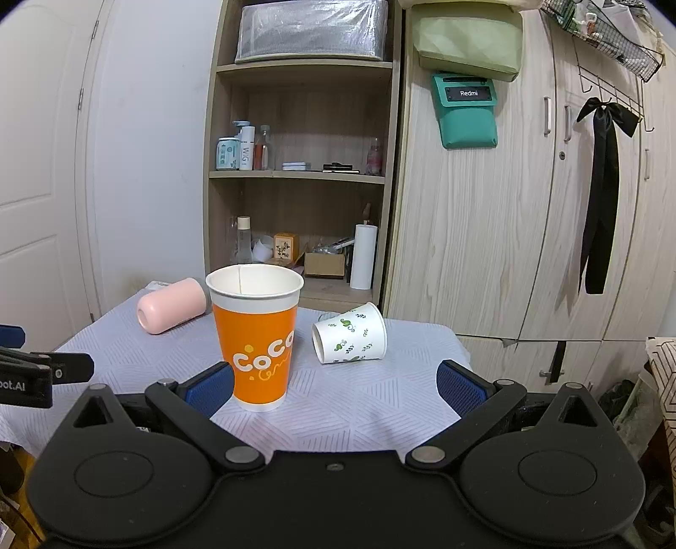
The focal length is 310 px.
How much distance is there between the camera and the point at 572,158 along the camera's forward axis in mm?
570

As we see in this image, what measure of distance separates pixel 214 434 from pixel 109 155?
1.56 m

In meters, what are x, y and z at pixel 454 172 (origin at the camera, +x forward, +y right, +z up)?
(0.634, 0.274, 0.270)

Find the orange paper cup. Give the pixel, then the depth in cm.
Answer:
(258, 337), 26.3 cm

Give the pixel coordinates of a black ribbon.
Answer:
[601,202]

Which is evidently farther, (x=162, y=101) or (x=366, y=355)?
(x=162, y=101)

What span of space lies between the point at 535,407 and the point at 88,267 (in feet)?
5.62

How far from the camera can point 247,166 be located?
0.79 meters

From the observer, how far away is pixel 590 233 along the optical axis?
553 mm

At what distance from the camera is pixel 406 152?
63.5 cm

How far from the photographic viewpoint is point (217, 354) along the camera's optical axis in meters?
0.39

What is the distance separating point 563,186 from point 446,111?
36.0cm

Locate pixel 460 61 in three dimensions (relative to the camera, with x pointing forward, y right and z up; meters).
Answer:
(0.468, 0.257, 0.465)

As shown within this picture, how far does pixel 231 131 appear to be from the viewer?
815 millimetres

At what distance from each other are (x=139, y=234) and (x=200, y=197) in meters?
0.38

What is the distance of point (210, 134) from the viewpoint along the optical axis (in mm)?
716

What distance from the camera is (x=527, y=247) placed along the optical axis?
67.0 cm

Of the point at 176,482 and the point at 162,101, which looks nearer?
the point at 176,482

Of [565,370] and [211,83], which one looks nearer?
[211,83]
